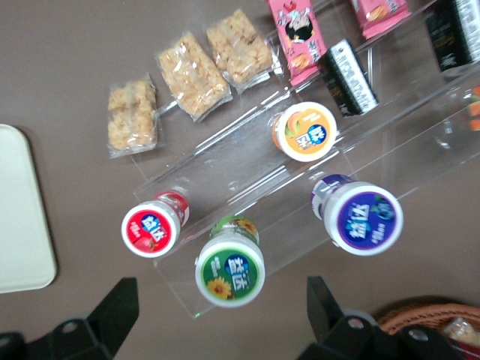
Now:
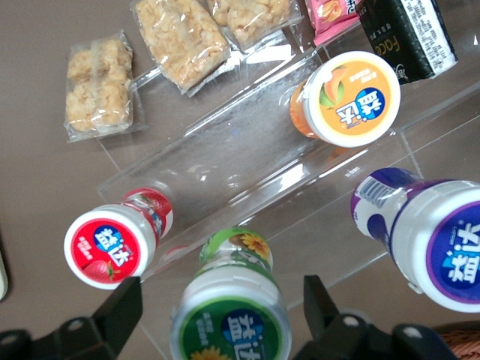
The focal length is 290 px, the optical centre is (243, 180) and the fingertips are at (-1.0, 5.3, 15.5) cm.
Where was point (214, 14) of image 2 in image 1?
[217, 63]
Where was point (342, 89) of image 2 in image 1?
[299, 125]
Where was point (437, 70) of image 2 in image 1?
[365, 110]
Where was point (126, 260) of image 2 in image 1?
[162, 237]
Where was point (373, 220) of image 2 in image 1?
[320, 207]
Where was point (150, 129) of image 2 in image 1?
[169, 146]
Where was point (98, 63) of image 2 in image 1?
[131, 99]
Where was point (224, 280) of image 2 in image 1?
[226, 240]
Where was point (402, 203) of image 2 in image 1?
[330, 194]
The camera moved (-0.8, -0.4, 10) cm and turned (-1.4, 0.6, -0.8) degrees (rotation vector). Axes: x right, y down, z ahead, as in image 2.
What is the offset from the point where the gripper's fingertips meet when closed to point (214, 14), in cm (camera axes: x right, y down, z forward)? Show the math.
Same point in image 1: (217, 63)
Lens distortion: small
Without the rotation = (217, 63) rotated by (1.4, -0.6, 0.8) degrees = (215, 54)
Disparity in y = 54 − 14 = 40 px
Pixels from centre = 54 − 180 = -126 px
Depth = (focal length × move down − pixels from centre × move ahead) / disparity = (290 × (-0.4) − (-126) × 10) / 40 = (-116 − (-1260)) / 40 = 1144 / 40 = 28.6 cm
Right of the camera ≈ -2.8 cm
Down from the camera ≈ -16.6 cm
From the fingertips = (right, down, depth) − fingertips = (-2.8, -16.6, 28.6) − (-1.0, 5.3, 15.5) = (-1.8, -21.9, 13.1) cm
Between the fingers? no
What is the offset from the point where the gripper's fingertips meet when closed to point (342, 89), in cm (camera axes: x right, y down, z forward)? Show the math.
Same point in image 1: (299, 125)
Lens distortion: small
Without the rotation = (299, 125) rotated by (1.4, -0.6, 0.8) degrees = (297, 119)
Disparity in x = 297 − 342 = -45 px
Pixels from centre = 297 − 243 = 54 px
Depth = (focal length × move right − pixels from centre × move ahead) / disparity = (290 × (-0.8) − 54 × 10) / (-45) = (-232 − 540) / (-45) = -772 / (-45) = 17.2 cm
Right of the camera = (x − centre x) × depth / focal length = (342 − 243) × 17.2 / 290 = 5.9 cm
Down from the camera = (y − centre y) × depth / focal length = (89 − 180) × 17.2 / 290 = -5.4 cm
From the fingertips = (right, down, depth) − fingertips = (5.9, -5.4, 17.2) − (-1.0, 5.3, 15.5) = (6.9, -10.7, 1.7) cm
Between the fingers? no
